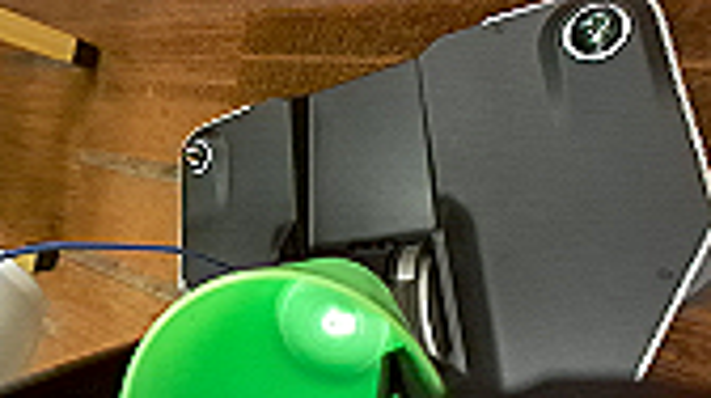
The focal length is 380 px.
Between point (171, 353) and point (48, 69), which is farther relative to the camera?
point (48, 69)

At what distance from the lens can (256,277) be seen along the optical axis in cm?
12.6

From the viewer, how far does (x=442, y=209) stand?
414 mm

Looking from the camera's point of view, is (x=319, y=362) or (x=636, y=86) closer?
(x=319, y=362)

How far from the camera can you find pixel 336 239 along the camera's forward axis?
511 mm

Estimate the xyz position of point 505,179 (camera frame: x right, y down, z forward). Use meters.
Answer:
(0.154, -0.019, 0.389)

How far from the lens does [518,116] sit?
15.40 inches

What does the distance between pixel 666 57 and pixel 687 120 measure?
6.0cm

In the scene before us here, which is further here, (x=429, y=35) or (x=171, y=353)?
(x=429, y=35)

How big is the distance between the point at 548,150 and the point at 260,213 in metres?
0.38

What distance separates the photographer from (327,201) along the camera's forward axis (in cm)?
52.2

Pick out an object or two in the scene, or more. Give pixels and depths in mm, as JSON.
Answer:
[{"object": "green bowl", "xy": [264, 340], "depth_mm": 165}]

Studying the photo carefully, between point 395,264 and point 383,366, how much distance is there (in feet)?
0.89

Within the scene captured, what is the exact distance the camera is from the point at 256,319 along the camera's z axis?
0.16m

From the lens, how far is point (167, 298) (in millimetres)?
1040

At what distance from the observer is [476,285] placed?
38.4cm

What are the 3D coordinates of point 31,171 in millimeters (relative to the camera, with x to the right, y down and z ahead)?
(-1169, -100, 1382)

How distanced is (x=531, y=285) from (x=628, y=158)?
5.72 inches
